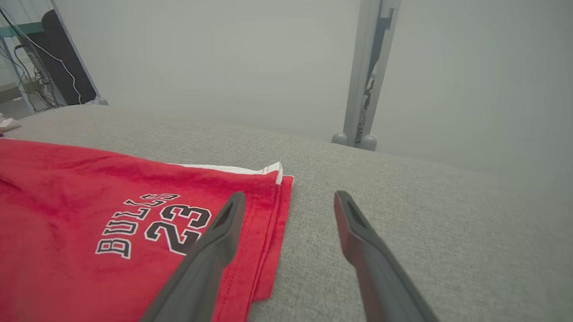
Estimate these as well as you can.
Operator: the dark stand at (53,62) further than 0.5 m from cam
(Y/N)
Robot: Y
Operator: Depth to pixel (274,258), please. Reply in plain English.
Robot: Approximately 0.146 m.
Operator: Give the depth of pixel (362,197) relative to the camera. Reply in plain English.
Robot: The depth is 0.201 m.
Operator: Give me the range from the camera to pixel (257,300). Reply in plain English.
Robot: 0.127 m or so.
